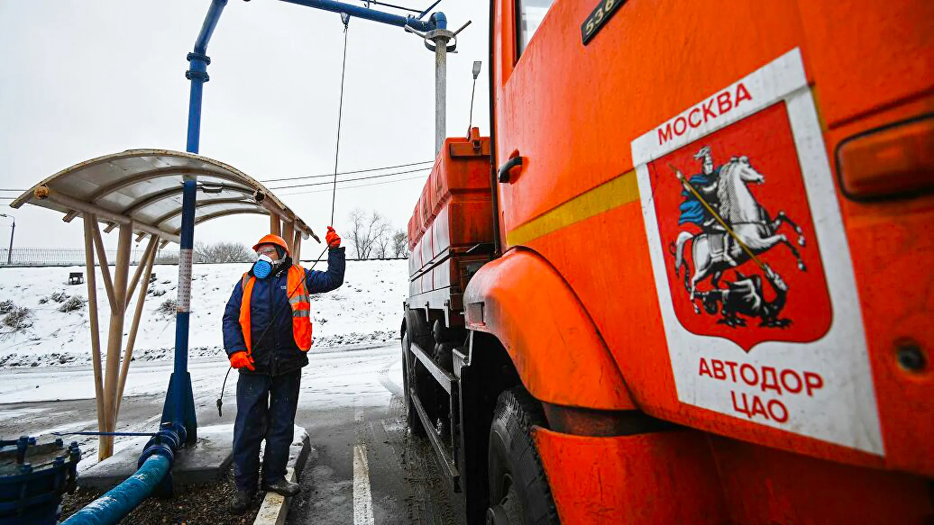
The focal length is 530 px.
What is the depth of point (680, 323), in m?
1.333
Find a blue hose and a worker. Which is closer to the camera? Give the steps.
Blue hose: at (123, 494), depth: about 274.4 cm
Worker: at (271, 358), depth: about 341.7 cm
Comparison: 274.4 < 341.7
Answer: blue hose
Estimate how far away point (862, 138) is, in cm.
107.0
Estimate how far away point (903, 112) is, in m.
1.045
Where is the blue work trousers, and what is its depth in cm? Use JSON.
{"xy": [262, 424], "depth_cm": 345.5}
